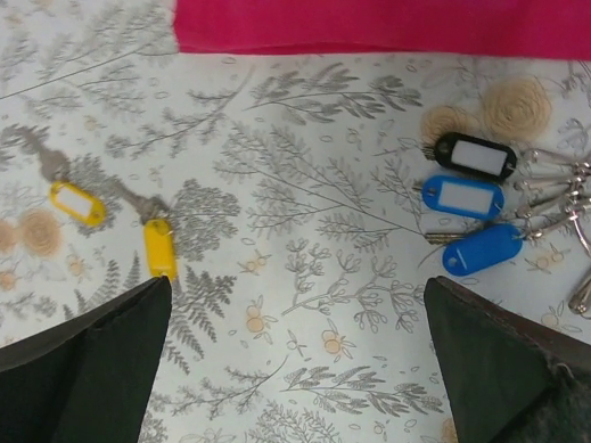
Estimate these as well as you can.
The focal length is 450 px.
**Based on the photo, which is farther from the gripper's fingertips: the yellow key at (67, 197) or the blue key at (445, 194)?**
the yellow key

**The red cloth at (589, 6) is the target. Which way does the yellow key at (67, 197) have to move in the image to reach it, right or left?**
right

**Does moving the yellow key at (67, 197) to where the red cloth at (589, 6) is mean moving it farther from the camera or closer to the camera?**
closer

